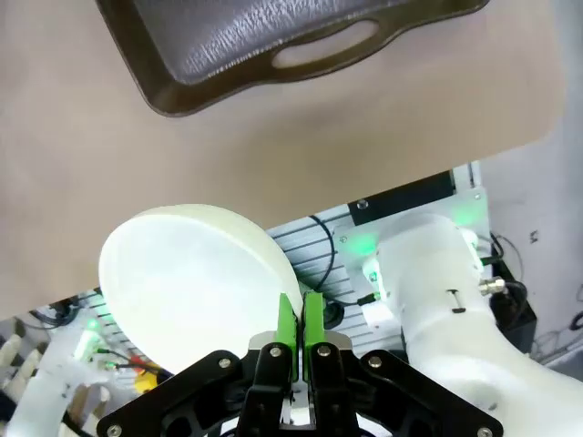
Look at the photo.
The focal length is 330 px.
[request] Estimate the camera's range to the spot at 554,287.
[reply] approx. 56.6 inches
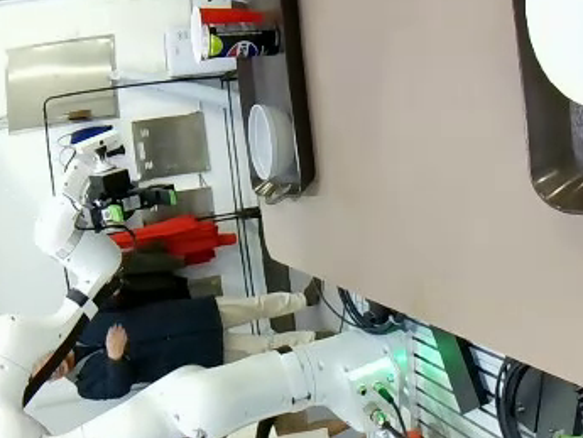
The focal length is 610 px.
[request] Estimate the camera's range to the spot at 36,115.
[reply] approx. 140.2 inches
